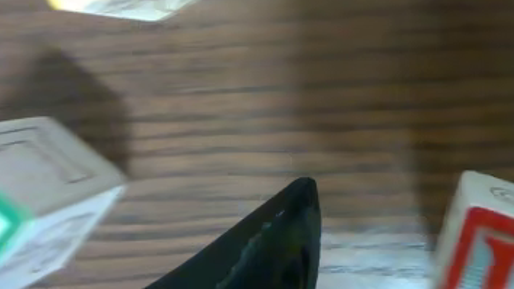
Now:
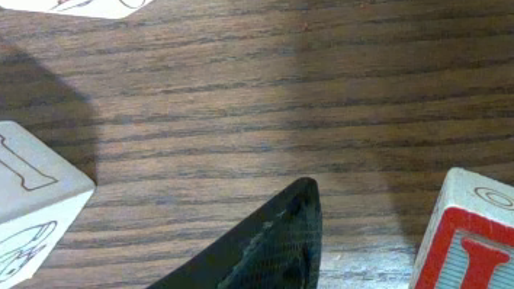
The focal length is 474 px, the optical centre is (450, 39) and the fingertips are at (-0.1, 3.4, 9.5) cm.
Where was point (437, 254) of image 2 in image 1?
[460, 250]
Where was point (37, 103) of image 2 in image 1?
[72, 100]
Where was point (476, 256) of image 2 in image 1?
[497, 250]
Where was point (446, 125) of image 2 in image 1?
[465, 130]
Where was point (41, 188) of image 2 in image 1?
[79, 181]
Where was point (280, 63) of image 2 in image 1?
[310, 68]
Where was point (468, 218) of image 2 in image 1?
[488, 216]
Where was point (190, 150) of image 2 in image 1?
[220, 148]
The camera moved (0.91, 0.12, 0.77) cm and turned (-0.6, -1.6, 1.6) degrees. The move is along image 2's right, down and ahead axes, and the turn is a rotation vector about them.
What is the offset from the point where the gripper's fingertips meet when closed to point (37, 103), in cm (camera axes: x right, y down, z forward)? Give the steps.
In image 1: (72, 100)
Lens distortion: small
Without the rotation = (72, 100) rotated by (0.6, 1.6, -1.6) degrees = (95, 104)
Parallax in x = 95 − 37 = 58 px
Pixels from centre = 95 − 450 = -355 px
Depth = (focal length × move right − pixels from centre × move ahead) / parallax = (474 × 0.91 − (-355) × 0.77) / 58 = (431.34 − (-273.35)) / 58 = 704.69 / 58 = 12.1 cm
Right of the camera ≈ -10.7 cm
Down from the camera ≈ 1.7 cm
From the fingertips = (right, down, depth) − fingertips = (-10.7, 1.7, 12.1) − (-0.1, 3.4, 9.5) = (-10.6, -1.7, 2.6) cm
Would the fingertips close on that exact spot? no
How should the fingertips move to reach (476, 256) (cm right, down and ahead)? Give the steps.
In image 1: (497, 250)
Lens distortion: small
Without the rotation = (497, 250) rotated by (0.6, 1.6, -1.6) degrees = (516, 243)
Parallax in x = 516 − 476 = 40 px
Pixels from centre = 516 − 450 = 66 px
Depth = (focal length × move right − pixels from centre × move ahead) / parallax = (474 × 0.91 − 66 × 0.77) / 40 = (431.34 − 50.82) / 40 = 380.52 / 40 = 9.5 cm
Right of the camera = (x − centre x) × depth / focal length = (476 − 450) × 9.5 / 474 = 0.5 cm
Down from the camera = (y − centre y) × depth / focal length = (256 − 39) × 9.5 / 474 = 4.3 cm
From the fingertips = (right, down, depth) − fingertips = (0.5, 4.3, 9.5) − (-0.1, 3.4, 9.5) = (0.6, 0.9, 0.0) cm
Would the fingertips close on that exact spot? yes
